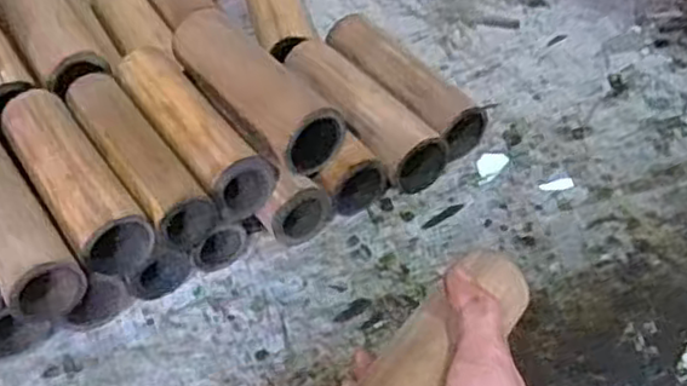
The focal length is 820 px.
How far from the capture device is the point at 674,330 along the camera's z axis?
58.3 centimetres

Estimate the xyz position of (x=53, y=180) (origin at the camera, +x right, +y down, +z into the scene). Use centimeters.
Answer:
(-20.3, -0.7, 57.4)

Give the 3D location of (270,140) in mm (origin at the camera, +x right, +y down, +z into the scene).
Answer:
(-55, -38, 625)

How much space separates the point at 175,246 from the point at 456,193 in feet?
0.794

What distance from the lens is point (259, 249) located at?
2.124 ft

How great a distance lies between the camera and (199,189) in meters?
0.580

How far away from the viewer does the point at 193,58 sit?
680 mm

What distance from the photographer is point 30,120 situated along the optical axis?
619 millimetres

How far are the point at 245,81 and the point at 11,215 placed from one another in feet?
0.682

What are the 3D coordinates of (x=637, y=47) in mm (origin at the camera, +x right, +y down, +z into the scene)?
(293, -143, 825)

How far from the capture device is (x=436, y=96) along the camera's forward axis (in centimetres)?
69.3

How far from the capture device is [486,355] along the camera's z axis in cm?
38.7

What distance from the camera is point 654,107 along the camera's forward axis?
30.10 inches

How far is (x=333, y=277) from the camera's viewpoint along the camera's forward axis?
624 mm

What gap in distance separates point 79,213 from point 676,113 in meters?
0.534
